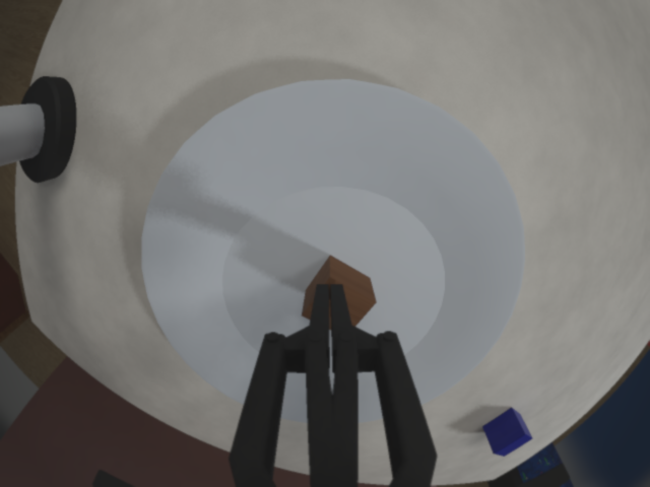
The plate at (343, 203) further away than the point at (555, 345)? Answer: no
The point at (223, 419) further away than the block at (351, 285)? Answer: yes
The point at (463, 39) further away than the point at (622, 238)? Answer: no
